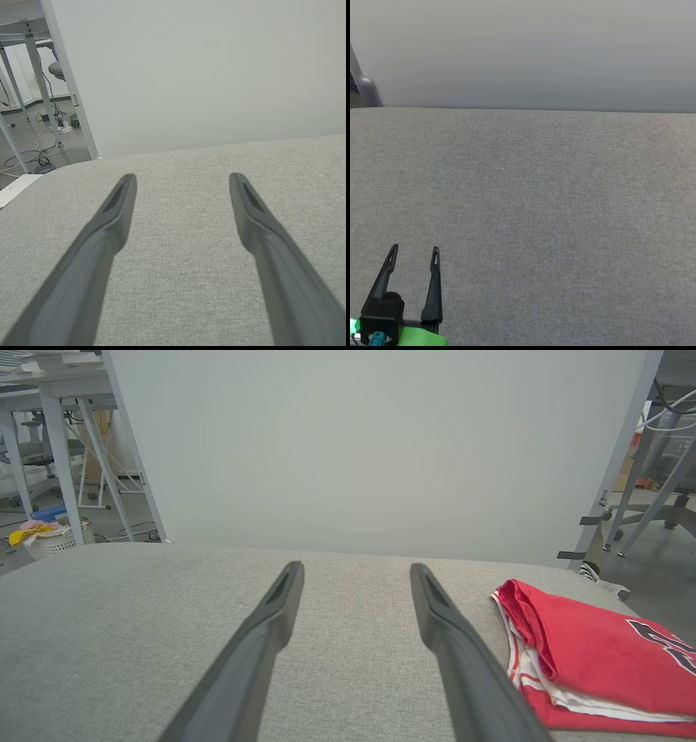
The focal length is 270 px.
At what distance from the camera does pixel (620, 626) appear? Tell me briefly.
Approximately 27.8 centimeters.
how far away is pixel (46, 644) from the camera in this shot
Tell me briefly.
Close to 29.3 centimeters.
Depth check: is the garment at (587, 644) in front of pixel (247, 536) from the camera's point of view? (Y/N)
Y
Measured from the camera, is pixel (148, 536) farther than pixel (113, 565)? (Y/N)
Y
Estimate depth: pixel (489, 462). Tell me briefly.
About 59.1 centimeters.
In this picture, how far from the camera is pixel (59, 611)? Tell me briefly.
Maybe 34.3 centimeters.
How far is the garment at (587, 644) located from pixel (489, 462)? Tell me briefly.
Around 45.2 centimeters.
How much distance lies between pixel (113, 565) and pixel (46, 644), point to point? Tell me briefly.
Best guess: 19.7 centimeters.
